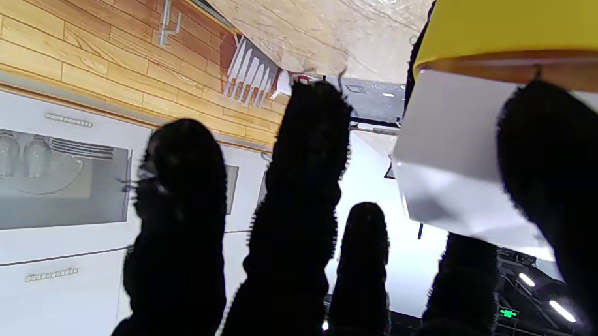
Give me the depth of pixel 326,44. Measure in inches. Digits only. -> 27.4
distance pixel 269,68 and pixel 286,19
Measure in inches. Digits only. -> 11.9
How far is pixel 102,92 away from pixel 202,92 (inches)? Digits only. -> 9.0
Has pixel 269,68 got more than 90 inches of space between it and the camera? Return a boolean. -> False
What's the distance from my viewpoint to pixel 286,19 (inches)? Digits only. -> 24.6
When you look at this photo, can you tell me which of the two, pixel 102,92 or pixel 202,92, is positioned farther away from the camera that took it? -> pixel 202,92
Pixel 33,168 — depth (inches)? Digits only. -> 18.5
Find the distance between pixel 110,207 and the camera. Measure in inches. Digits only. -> 22.7
